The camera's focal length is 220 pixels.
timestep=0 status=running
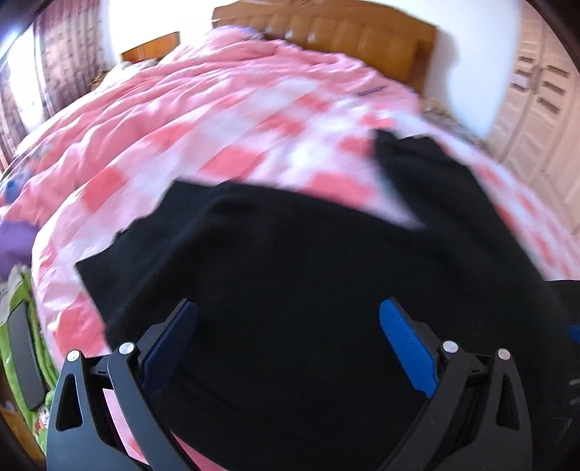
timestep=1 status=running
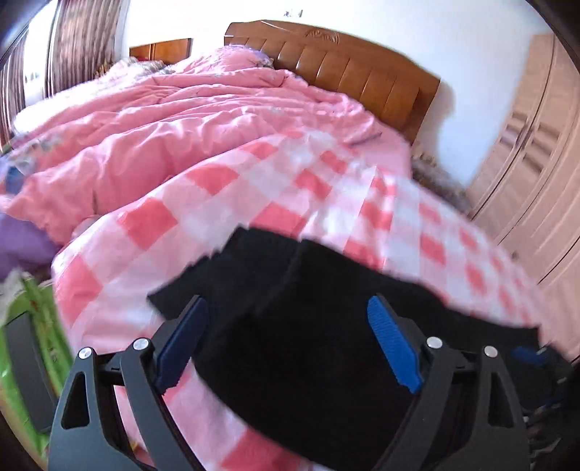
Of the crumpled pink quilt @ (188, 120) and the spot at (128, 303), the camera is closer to the spot at (128, 303).
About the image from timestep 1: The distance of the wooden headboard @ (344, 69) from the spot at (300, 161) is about 1.365 m.
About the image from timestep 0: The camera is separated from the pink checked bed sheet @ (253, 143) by 0.240 m.
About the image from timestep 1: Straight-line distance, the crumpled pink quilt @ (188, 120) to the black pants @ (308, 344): 0.512 m.
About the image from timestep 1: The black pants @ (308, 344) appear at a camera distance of 0.149 m.
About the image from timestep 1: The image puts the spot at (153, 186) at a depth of 0.333 m.
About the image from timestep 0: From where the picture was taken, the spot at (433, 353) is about 0.060 m away.
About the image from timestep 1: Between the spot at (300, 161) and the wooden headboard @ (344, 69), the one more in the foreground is the spot at (300, 161).
